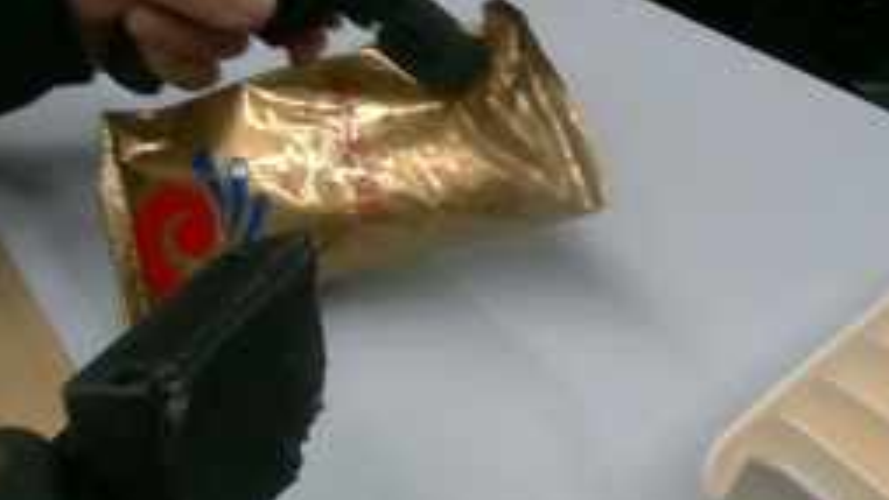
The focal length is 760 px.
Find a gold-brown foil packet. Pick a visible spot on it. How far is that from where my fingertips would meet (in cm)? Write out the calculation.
Where the fingertips would meet: pixel (600, 299), depth ≈ 11.2 cm
Gold-brown foil packet: pixel (316, 148), depth ≈ 29.5 cm
Forward = object depth - fingertip depth = 29.5 - 11.2 = 18.3 cm
Right of the fingertips ≈ -9.6 cm
Down from the fingertips ≈ -4.5 cm
Total distance = √(forward² + right² + down²) = √(18.3² + (-9.6)² + (-4.5)²) = 21.1 cm
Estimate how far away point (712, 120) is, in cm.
49.3
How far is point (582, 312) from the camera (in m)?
0.340
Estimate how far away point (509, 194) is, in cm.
29.9
